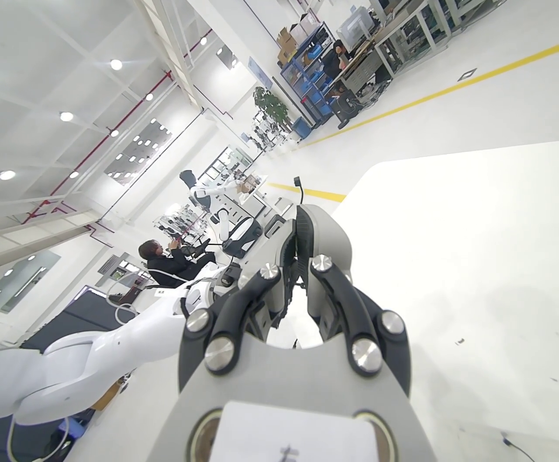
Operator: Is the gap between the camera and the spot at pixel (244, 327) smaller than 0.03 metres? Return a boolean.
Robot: False
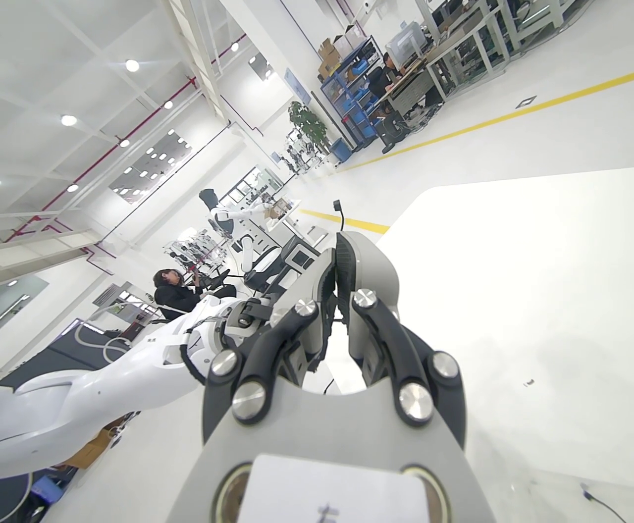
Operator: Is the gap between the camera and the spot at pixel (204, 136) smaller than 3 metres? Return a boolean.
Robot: False
